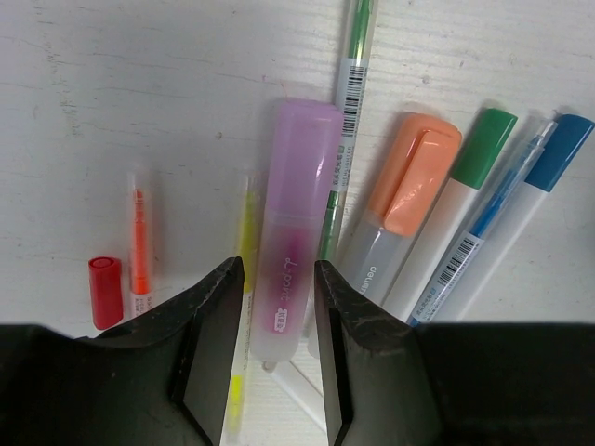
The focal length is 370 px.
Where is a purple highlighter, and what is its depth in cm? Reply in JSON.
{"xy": [296, 205], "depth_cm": 13.9}
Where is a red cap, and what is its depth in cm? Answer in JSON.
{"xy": [105, 291], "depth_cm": 15.6}
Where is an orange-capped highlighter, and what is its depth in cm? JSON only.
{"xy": [409, 177], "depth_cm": 13.8}
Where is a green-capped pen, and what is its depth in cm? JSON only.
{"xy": [488, 139], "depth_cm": 14.3}
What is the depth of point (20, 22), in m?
0.122
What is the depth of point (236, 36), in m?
0.128
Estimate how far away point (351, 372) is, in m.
0.063
